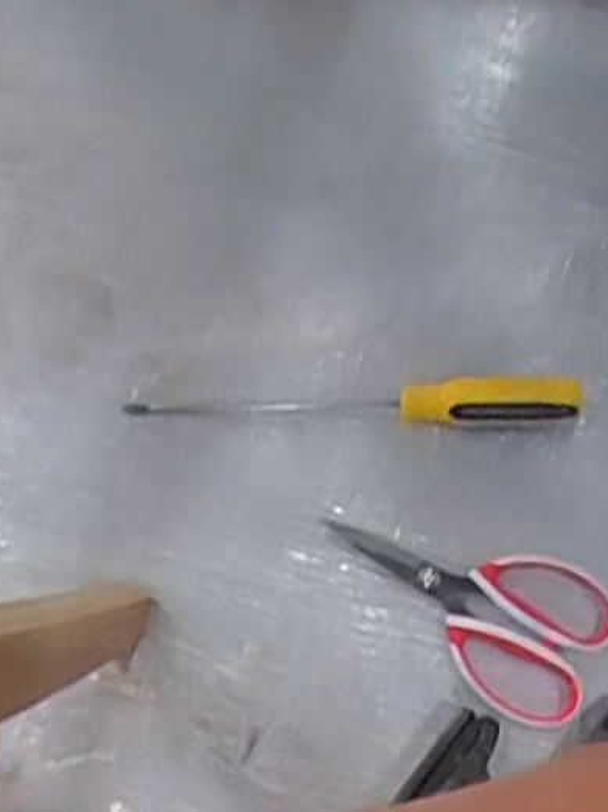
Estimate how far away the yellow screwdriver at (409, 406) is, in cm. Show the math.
Opposite edges: (128, 403), (583, 401)
Real size across the line of sight ≈ 29.2 cm
Size in pixels = sqrt((583 - 128)^2 + (403 - 401)^2) = 455 px
Focal length ≈ 1120 px
Distance from the camera = focal length * real size / size in pixels = 1120 * 29.2 / 455 = 71.9 cm
